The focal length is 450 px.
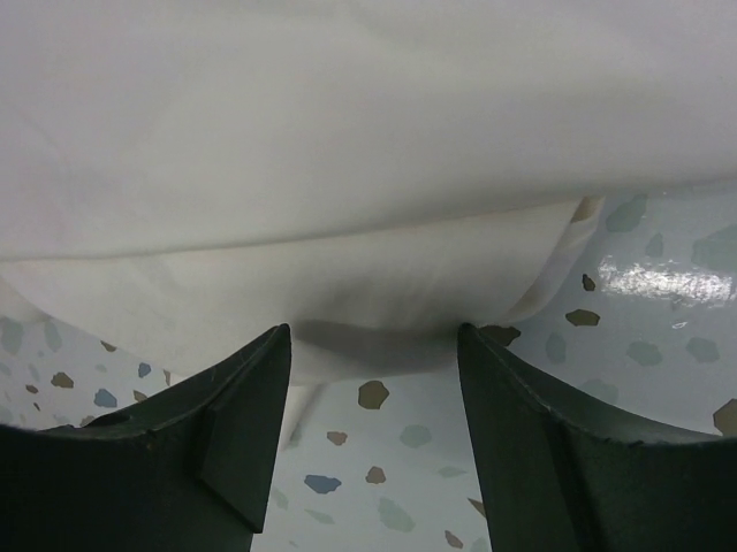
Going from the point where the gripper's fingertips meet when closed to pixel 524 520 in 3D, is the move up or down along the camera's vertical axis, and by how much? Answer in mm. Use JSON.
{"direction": "down", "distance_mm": 26}

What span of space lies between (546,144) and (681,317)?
7.1 cm

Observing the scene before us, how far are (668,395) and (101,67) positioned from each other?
0.236 metres

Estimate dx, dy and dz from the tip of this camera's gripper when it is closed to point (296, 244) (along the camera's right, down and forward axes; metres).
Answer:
(-0.026, -0.031, 0.003)

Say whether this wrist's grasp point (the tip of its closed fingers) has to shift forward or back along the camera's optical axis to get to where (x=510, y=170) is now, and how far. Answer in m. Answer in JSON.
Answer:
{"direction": "back", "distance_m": 0.021}

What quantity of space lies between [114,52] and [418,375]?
0.555 feet

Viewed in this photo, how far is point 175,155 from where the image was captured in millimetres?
161

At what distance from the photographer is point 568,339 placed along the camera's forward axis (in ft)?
0.508

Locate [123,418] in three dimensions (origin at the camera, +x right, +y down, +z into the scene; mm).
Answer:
(-42, 22, 74)

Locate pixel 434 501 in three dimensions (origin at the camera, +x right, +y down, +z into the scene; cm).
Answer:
(2.5, 9.5, 19.6)

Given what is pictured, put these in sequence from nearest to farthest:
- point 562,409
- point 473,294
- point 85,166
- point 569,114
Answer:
point 562,409 → point 569,114 → point 473,294 → point 85,166

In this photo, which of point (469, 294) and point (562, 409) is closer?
point (562, 409)

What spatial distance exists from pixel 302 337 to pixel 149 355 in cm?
6.9

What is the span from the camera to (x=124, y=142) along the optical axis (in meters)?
0.168

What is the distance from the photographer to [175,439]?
0.212 feet

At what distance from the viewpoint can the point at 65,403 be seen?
26.6 cm

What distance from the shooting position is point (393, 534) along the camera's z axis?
0.689ft

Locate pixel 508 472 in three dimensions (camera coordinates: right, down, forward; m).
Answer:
(0.027, 0.039, 0.092)

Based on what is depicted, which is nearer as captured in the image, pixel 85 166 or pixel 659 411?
pixel 659 411

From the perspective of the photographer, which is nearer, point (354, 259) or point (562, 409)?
point (562, 409)

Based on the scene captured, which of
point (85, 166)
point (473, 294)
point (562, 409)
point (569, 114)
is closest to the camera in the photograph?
point (562, 409)

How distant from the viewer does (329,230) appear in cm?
14.6

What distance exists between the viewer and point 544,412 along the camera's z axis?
7.7cm

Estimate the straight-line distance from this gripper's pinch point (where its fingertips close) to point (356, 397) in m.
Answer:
0.053

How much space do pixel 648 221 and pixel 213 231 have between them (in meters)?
0.141

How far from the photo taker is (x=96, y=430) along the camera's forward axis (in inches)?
2.51

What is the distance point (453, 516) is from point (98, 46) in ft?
0.781
